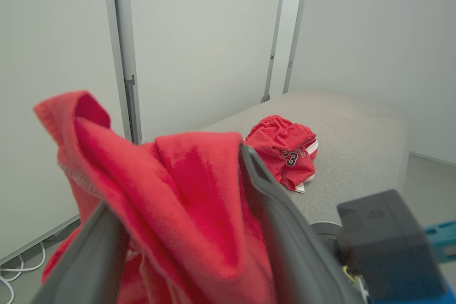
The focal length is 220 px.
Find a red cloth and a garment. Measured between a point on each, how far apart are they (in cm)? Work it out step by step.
Red cloth: at (159, 208), depth ≈ 7.1 cm
Garment: at (282, 140), depth ≈ 44.5 cm
Offset across the image ≈ 17.1 cm
Depth offset = 44.5 - 7.1 = 37.4 cm
Distance = sqrt(offset across the image^2 + depth offset^2) = sqrt(17.1^2 + 37.4^2) = 41.1 cm
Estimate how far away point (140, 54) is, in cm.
75.3
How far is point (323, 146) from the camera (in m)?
0.606
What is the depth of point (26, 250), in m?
0.700
